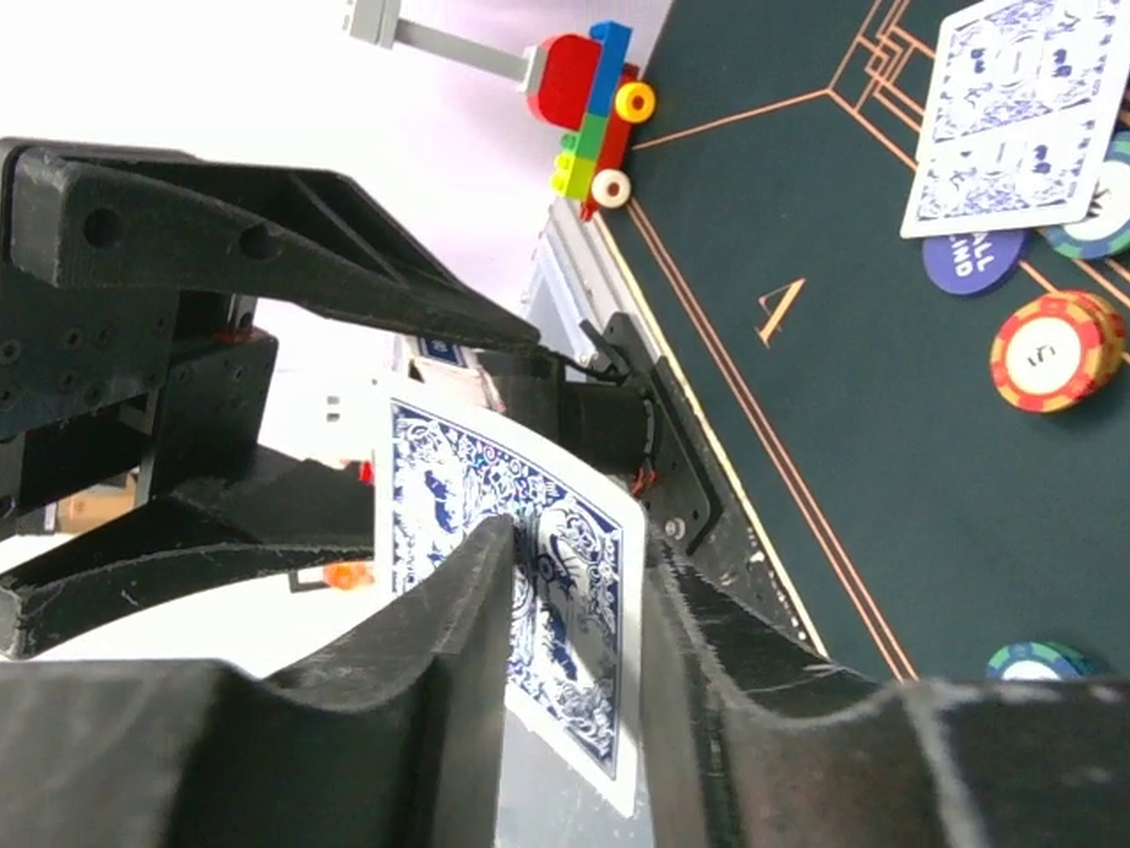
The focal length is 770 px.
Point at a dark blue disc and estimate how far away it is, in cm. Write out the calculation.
Pixel: (973, 260)
Edge pixels: (926, 269), (1018, 260)
Span in the image = sqrt((1018 - 926)^2 + (269 - 260)^2) = 92 px
Actual span ≈ 3.8 cm
Depth = focal length * actual span / span in the image = 770 * 3.8 / 92 = 31.8 cm
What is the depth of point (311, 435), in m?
0.45
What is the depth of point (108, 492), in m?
0.21
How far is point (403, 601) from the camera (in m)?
0.10
